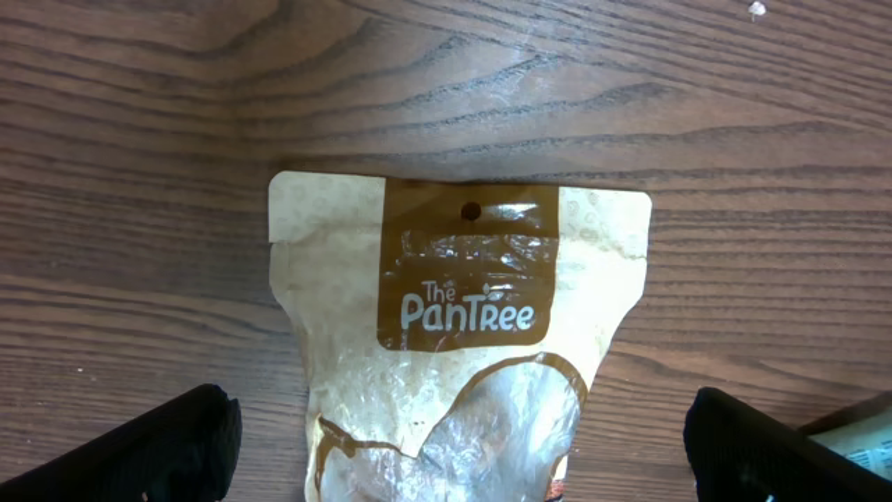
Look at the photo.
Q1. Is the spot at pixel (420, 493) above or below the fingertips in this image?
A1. below

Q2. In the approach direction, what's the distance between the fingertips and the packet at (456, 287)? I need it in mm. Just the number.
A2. 79

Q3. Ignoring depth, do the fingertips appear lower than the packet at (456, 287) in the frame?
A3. yes

